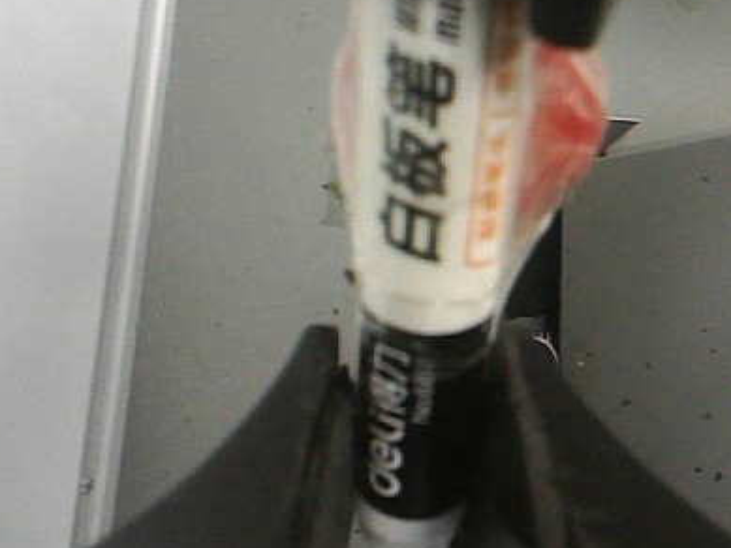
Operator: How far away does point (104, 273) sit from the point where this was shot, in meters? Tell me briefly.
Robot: In this image, the depth of point (104, 273) is roughly 0.354 meters.
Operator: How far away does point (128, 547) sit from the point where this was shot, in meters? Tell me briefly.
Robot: In this image, the depth of point (128, 547) is roughly 0.073 meters.
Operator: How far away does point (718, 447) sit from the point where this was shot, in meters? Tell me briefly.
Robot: In this image, the depth of point (718, 447) is roughly 0.596 meters.
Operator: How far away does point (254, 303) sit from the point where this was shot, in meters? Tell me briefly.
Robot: In this image, the depth of point (254, 303) is roughly 1.097 meters.
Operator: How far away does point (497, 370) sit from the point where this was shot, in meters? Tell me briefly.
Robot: In this image, the depth of point (497, 370) is roughly 0.109 meters.
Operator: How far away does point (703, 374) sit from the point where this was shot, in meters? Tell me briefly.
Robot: In this image, the depth of point (703, 374) is roughly 0.621 meters.
